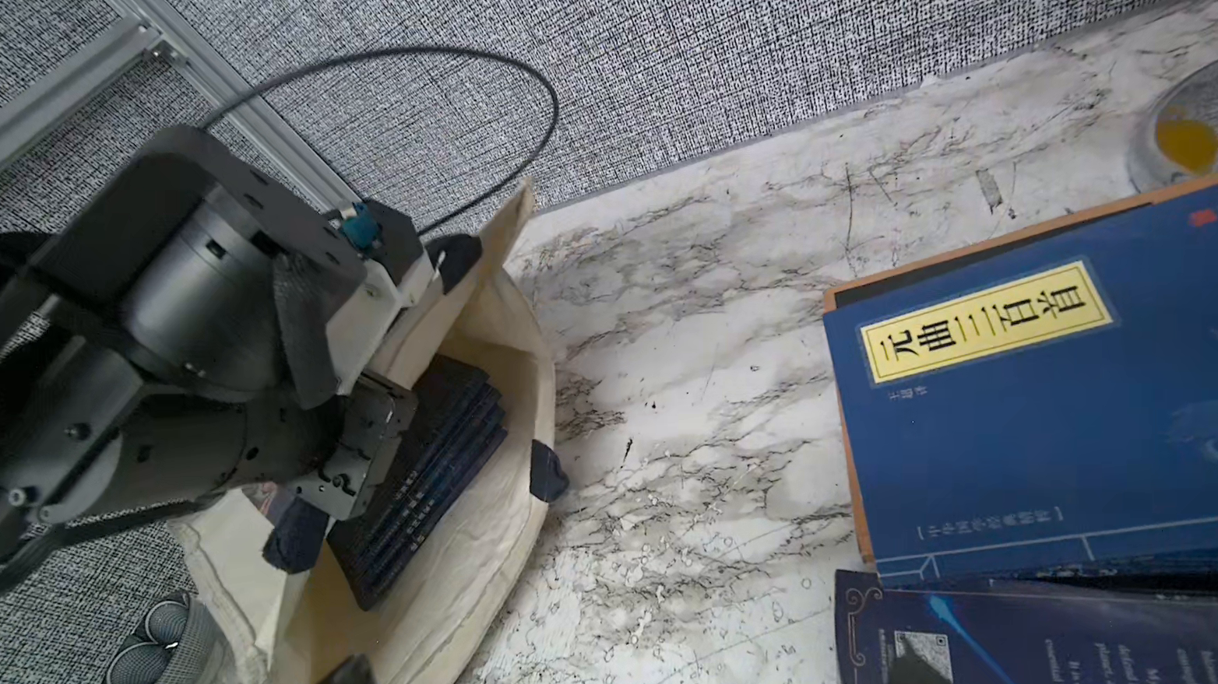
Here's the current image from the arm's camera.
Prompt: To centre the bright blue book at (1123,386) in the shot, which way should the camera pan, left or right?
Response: right

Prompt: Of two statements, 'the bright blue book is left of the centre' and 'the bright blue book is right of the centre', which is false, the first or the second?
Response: the first

